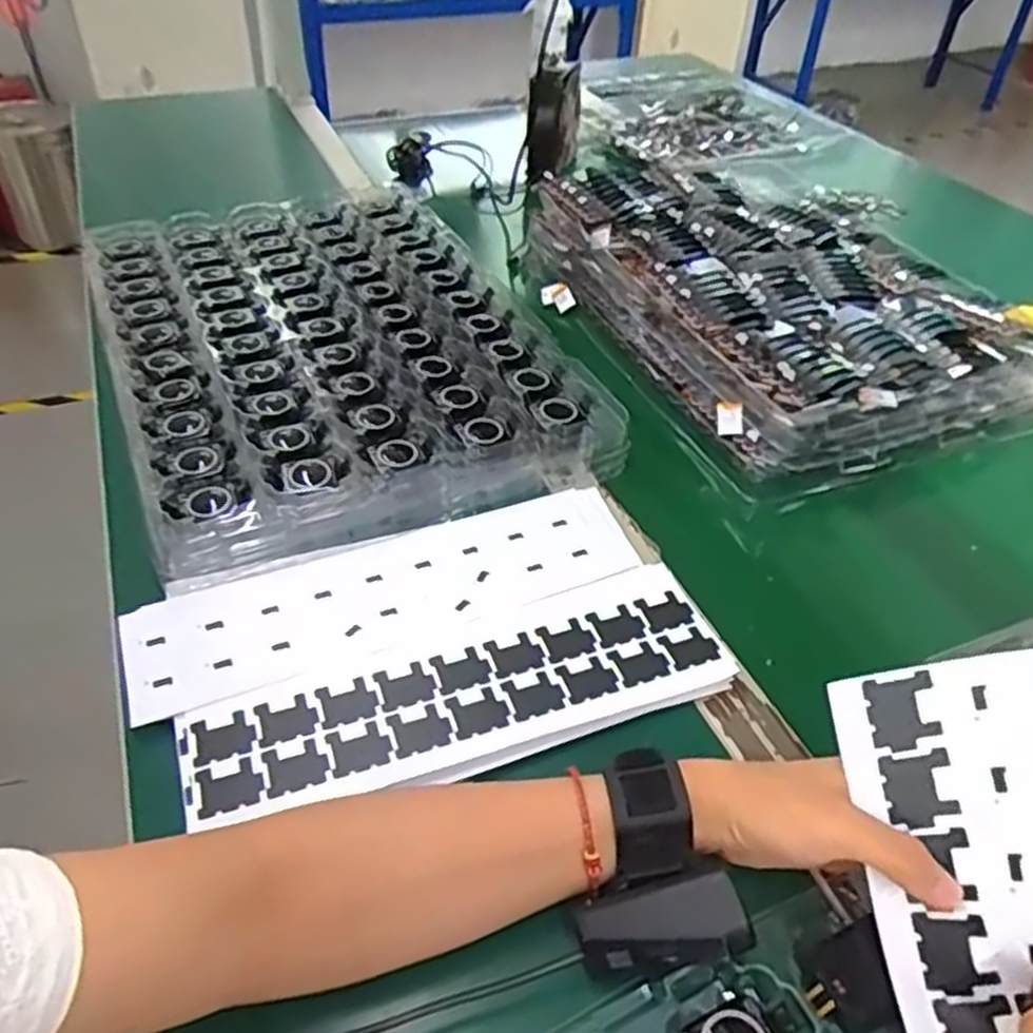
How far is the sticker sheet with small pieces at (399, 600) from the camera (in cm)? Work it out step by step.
Endpoints: (125, 672), (614, 517)
Real size ≈ 32.2 cm
Apparent size = sqrt((614 - 125)^2 + (672 - 517)^2) = 513 px
Focal length ≈ 820 px
Depth = focal length * real size / apparent size = 820 * 32.2 / 513 = 51.5 cm
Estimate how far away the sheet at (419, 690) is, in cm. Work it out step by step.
Endpoints: (183, 793), (712, 625)
Real size ≈ 30.9 cm
Apparent size = sqrt((712 - 183)^2 + (793 - 625)^2) = 555 px
Depth = focal length * real size / apparent size = 820 * 30.9 / 555 = 45.7 cm
